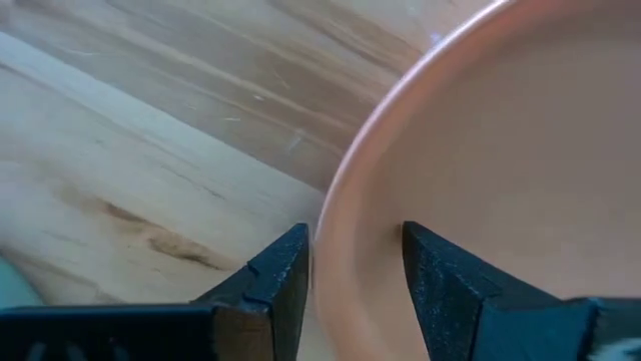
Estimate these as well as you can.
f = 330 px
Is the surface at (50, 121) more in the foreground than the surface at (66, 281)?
Yes
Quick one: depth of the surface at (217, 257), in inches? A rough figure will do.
5 in
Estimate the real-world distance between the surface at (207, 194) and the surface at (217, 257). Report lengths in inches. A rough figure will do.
1 in
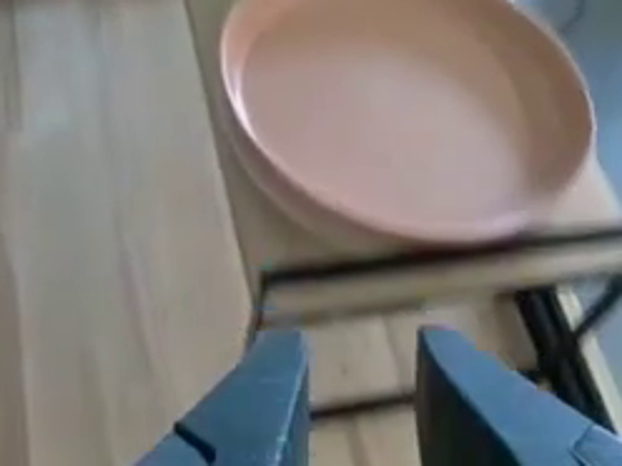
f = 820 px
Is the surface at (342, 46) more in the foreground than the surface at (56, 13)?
Yes
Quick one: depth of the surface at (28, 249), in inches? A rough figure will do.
20 in
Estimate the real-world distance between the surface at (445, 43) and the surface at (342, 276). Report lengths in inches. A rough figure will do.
7 in
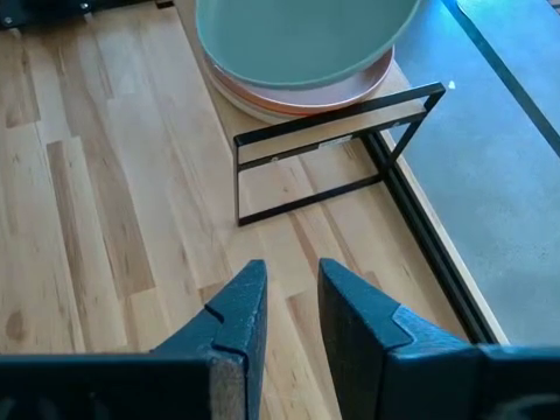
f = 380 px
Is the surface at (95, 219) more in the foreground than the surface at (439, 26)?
Yes
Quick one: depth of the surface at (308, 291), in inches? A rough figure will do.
18 in
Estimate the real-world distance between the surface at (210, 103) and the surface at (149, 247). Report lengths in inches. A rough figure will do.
9 in
